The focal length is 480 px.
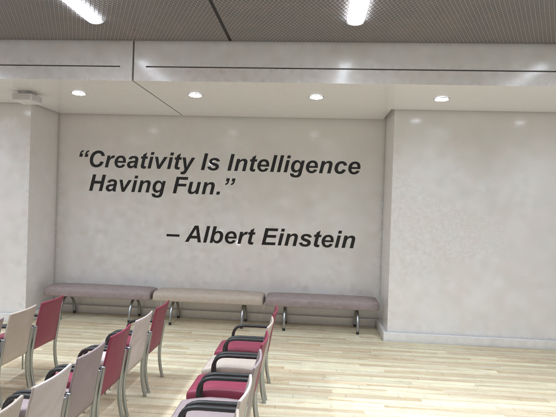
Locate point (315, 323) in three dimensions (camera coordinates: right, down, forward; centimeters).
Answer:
(63, 195, 819)

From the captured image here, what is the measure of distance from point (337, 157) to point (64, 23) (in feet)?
15.0

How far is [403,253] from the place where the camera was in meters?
7.30

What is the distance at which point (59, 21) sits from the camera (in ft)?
17.8

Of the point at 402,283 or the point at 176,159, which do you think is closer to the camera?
the point at 402,283

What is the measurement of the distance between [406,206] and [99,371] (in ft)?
16.5

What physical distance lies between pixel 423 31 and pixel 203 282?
209 inches

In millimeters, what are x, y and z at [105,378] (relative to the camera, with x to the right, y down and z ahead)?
(-1428, 1401, 3987)

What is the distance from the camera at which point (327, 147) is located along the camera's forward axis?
822 centimetres

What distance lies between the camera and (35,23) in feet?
18.2

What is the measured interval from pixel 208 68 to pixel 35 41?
7.40 feet

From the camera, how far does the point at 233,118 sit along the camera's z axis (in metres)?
8.34

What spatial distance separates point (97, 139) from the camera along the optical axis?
8.51m

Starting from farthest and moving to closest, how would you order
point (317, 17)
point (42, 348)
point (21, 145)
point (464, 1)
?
point (21, 145) > point (42, 348) > point (317, 17) > point (464, 1)

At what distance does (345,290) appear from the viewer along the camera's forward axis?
8210 mm

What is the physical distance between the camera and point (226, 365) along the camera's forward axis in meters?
4.47

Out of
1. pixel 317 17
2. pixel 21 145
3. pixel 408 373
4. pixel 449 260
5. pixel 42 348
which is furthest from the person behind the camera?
pixel 21 145

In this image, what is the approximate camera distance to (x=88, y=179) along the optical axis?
28.0 feet

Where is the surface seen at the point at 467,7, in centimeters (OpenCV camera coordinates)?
(185, -197, 471)

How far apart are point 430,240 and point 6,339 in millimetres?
5638

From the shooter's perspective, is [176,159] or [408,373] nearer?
[408,373]

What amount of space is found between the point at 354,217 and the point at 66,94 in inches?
191
